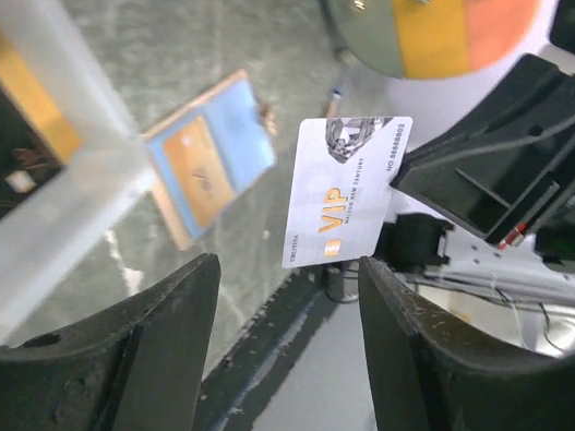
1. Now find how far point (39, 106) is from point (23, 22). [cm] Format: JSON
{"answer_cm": 4.6}
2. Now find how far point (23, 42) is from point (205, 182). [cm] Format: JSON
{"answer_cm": 18.1}
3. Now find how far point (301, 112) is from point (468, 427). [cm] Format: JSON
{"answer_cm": 49.3}
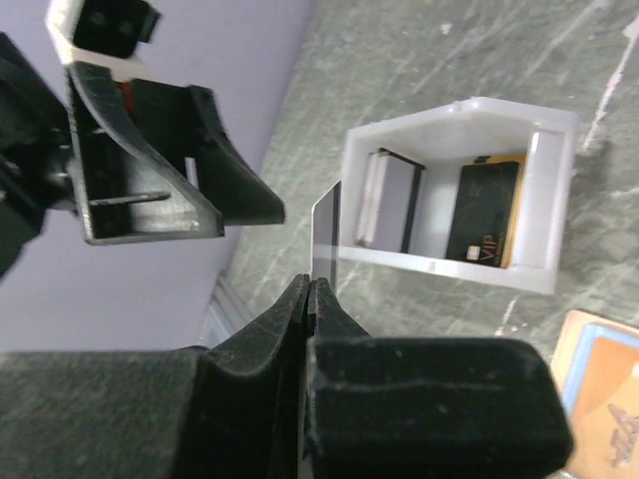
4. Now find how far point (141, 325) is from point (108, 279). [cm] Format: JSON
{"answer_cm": 11.1}
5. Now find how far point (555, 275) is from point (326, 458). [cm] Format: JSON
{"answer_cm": 26.4}
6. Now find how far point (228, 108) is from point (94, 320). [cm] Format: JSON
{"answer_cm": 42.1}
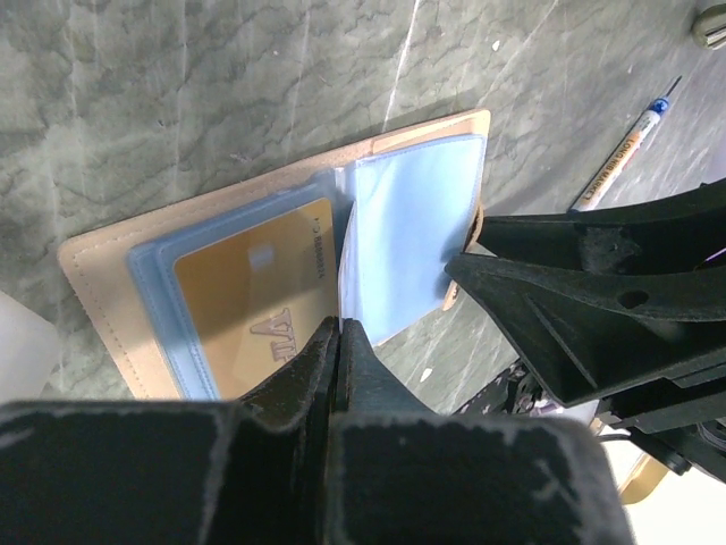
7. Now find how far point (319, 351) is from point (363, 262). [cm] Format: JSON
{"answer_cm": 6.8}
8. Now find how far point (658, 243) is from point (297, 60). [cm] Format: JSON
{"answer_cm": 14.9}
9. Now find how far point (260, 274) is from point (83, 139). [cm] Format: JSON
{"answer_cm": 5.9}
